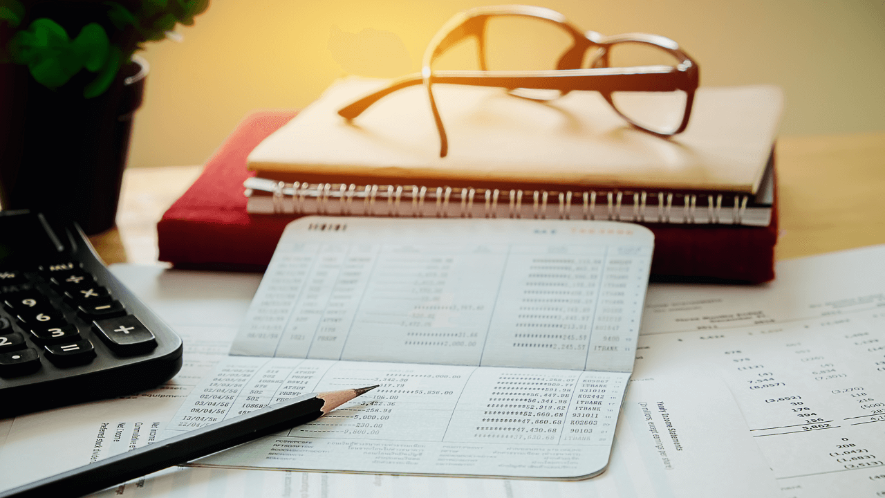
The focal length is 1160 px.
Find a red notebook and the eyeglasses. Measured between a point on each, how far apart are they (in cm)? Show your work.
Red notebook: at (258, 235), depth ~ 40.1 cm
Eyeglasses: at (580, 66), depth ~ 46.1 cm
Gap across the image ~ 13.6 cm
Depth gap = 46.1 - 40.1 = 6.0 cm
Distance = sqrt(gap across the image**2 + depth gap**2) = sqrt(13.6**2 + 6.0**2) = 14.9 cm
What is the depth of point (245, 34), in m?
0.622
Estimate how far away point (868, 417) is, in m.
0.310
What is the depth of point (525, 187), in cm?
39.5
